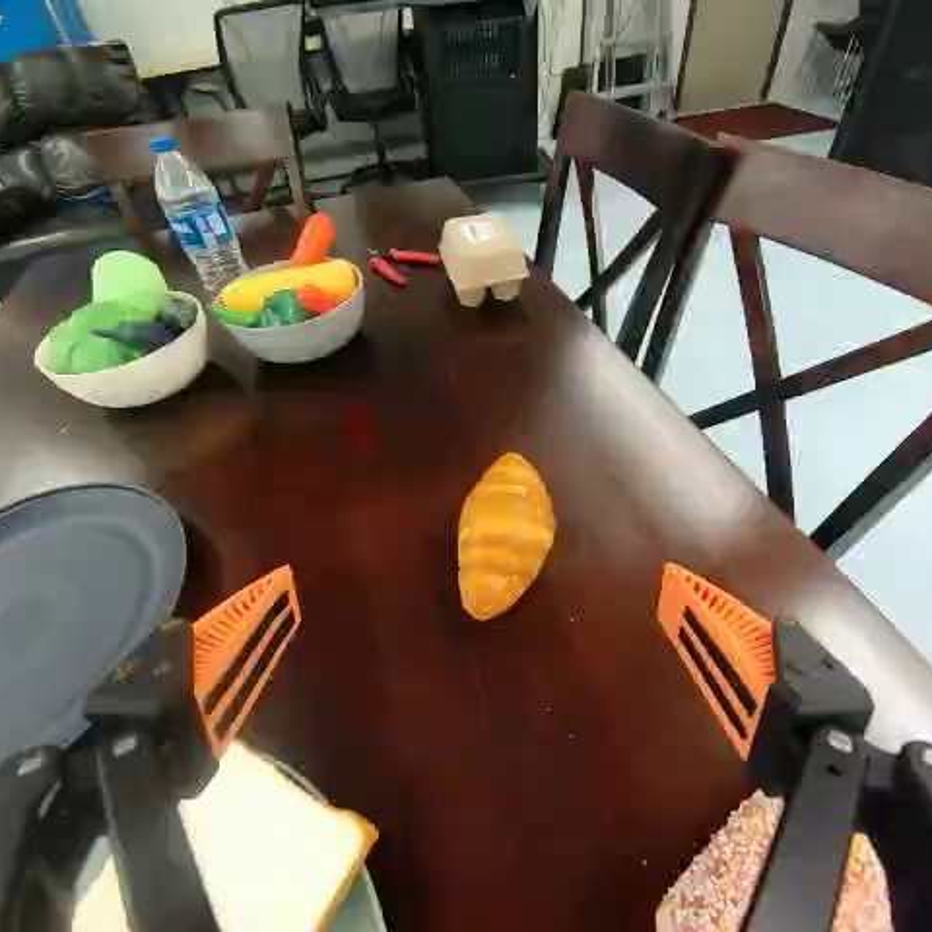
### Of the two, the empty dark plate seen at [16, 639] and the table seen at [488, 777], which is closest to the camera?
table

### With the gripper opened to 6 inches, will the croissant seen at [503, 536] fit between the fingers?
yes

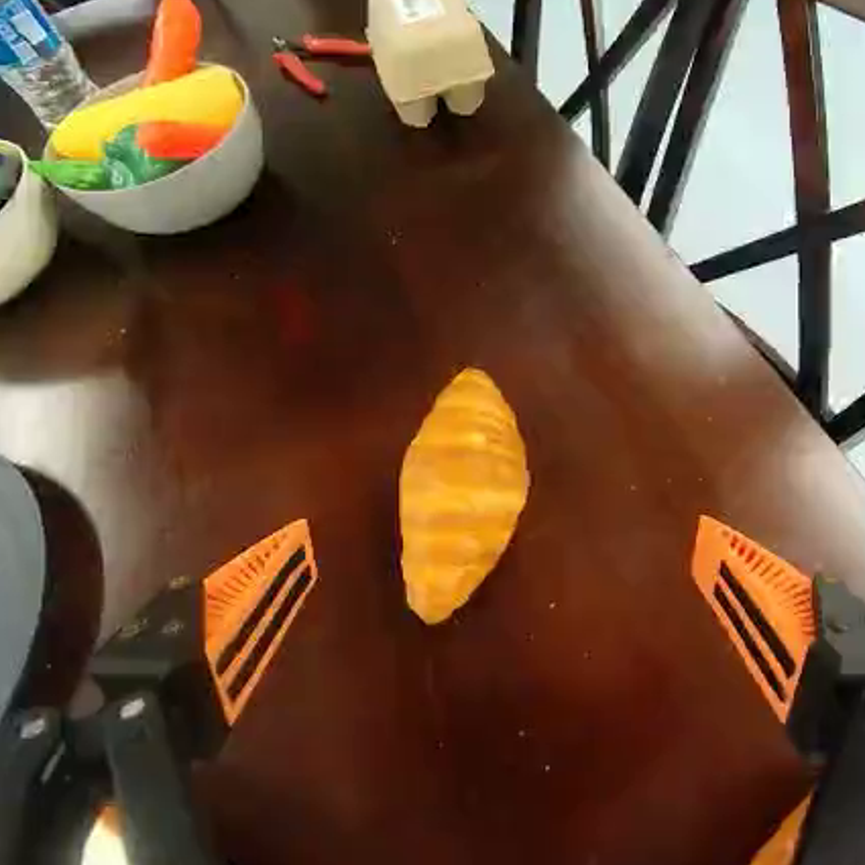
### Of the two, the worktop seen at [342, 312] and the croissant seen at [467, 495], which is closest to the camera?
croissant

